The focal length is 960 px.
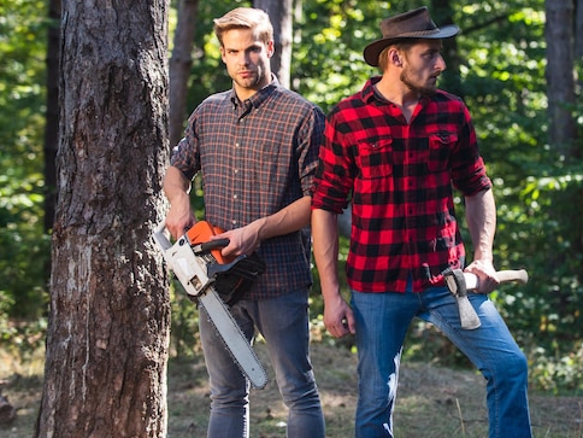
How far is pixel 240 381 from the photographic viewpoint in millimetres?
4255

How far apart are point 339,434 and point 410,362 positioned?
3.74 meters

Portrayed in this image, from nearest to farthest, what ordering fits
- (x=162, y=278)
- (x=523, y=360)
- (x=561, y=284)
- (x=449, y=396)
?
(x=523, y=360)
(x=162, y=278)
(x=449, y=396)
(x=561, y=284)

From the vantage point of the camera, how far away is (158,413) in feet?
14.9

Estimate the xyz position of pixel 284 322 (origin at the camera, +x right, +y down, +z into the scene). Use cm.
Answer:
(-3, 45, 412)

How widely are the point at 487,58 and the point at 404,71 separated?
14.3 metres

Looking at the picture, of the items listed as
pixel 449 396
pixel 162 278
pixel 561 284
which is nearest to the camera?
pixel 162 278

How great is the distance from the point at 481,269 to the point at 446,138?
560 millimetres

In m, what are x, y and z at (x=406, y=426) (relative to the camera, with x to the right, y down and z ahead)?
(0.84, 1.51, 7.00)

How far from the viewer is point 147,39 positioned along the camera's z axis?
14.4 ft

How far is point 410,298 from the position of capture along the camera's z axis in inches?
155

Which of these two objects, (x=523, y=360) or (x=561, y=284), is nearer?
(x=523, y=360)

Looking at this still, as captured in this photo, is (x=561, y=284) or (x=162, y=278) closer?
(x=162, y=278)

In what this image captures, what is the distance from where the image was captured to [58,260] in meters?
4.37

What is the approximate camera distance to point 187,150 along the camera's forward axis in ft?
14.5

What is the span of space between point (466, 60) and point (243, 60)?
14.9 m

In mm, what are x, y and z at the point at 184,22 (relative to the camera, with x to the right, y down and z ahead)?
(-1277, -2353, 11427)

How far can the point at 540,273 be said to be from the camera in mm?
12461

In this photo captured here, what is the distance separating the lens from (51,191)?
15903 millimetres

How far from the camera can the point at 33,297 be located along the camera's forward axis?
15.9 m

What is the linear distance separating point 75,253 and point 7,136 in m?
12.8

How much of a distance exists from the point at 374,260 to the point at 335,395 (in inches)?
171
